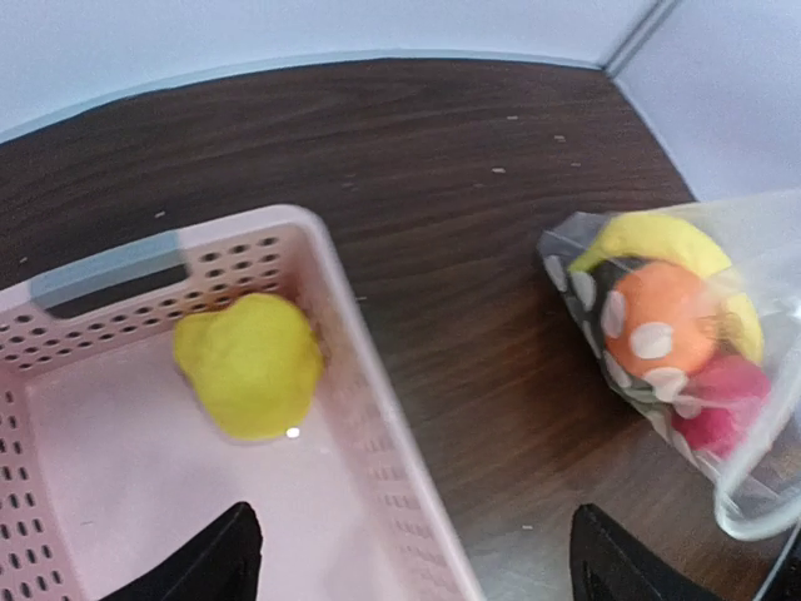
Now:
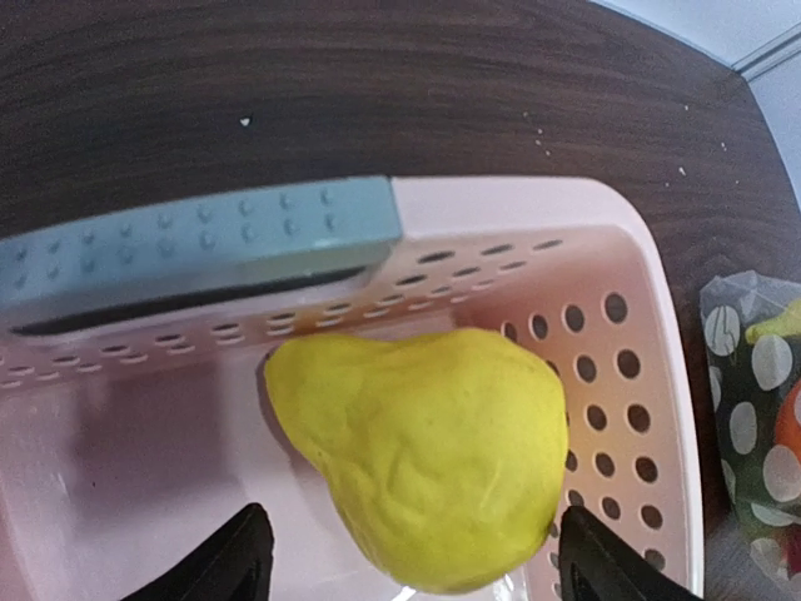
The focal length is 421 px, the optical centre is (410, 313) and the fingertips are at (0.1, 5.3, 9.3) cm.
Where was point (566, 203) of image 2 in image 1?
[261, 218]
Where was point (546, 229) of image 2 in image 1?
[250, 233]
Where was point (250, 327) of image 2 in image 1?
[157, 311]
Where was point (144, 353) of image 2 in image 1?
[113, 333]
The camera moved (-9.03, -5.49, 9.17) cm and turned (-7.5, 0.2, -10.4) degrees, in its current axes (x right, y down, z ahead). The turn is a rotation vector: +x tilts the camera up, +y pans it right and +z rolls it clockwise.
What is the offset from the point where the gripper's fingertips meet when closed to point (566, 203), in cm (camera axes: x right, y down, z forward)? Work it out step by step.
In image 1: (261, 218)
Lens distortion: too large to triangulate
Depth ≈ 8.1 cm
Right of the camera ≈ 3.2 cm
Down from the camera ≈ -2.3 cm
Offset = (right, down, depth) - fingertips = (3.2, -2.3, 8.1) - (0.1, 5.3, 9.3) = (3.1, -7.6, -1.2) cm
Would the fingertips close on that exact spot? no
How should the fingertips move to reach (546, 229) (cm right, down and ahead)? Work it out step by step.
In image 1: (250, 233)
Lens distortion: too large to triangulate
Depth ≈ 7.8 cm
Right of the camera = (x - centre x) · depth / focal length = (546 - 410) · 7.8 / 421 = 2.5 cm
Down from the camera = (y - centre y) · depth / focal length = (229 - 313) · 7.8 / 421 = -1.6 cm
Offset = (right, down, depth) - fingertips = (2.5, -1.6, 7.8) - (0.1, 5.3, 9.3) = (2.4, -6.9, -1.5) cm
Would the fingertips close on that exact spot? no
